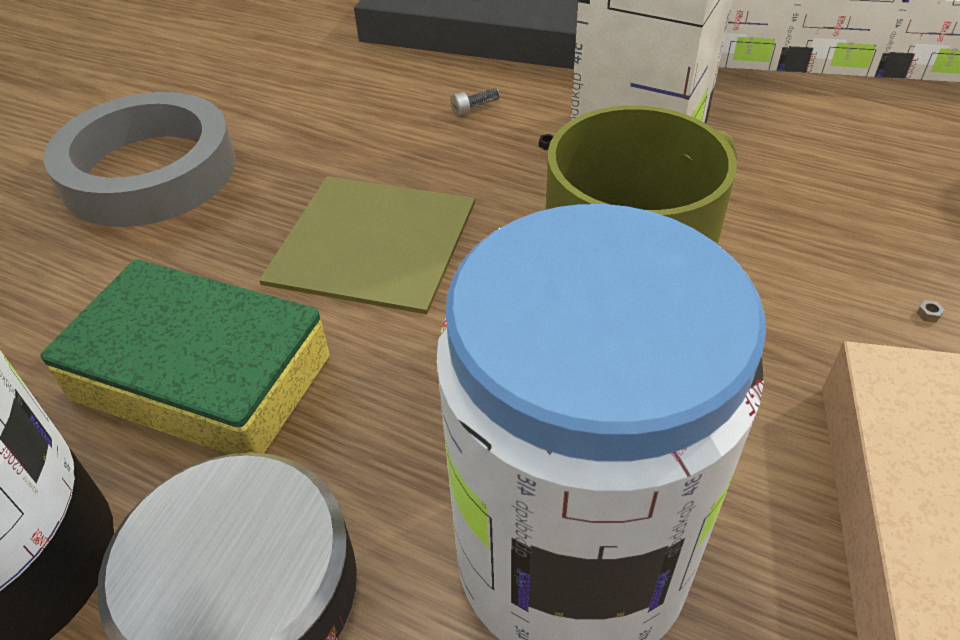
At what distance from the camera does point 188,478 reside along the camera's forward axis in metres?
0.294

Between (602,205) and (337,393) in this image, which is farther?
(337,393)

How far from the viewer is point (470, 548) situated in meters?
0.250

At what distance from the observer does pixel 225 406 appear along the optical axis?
320 mm

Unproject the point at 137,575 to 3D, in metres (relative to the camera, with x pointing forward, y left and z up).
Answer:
(0.268, 0.116, -0.086)

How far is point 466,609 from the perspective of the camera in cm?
29.3

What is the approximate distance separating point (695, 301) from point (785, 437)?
169mm

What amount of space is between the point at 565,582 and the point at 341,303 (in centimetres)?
21.8

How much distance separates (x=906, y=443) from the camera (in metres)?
0.297

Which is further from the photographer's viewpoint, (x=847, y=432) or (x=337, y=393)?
(x=337, y=393)

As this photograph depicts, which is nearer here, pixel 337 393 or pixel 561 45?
pixel 337 393

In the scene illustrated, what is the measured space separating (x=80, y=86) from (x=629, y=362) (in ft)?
1.695

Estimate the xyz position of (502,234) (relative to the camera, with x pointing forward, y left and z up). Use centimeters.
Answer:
(22.1, -0.6, 2.4)

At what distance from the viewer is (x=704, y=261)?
0.211 meters

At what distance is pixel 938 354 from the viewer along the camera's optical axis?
0.326m

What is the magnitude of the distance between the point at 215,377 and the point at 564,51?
34.5 centimetres

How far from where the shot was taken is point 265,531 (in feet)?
0.913
